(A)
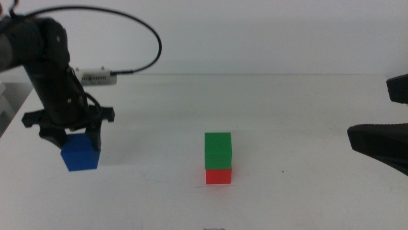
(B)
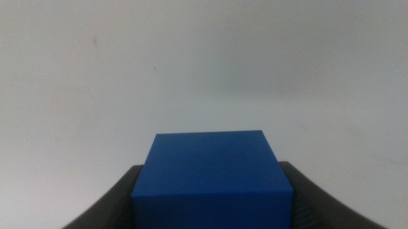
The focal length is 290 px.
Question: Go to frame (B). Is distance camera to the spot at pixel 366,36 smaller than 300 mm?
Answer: yes

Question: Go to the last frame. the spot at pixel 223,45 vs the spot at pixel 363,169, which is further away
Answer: spot at pixel 363,169

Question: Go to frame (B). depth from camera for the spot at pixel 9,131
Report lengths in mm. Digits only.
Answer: 193

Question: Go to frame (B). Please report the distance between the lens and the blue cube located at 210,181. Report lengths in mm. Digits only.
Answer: 98

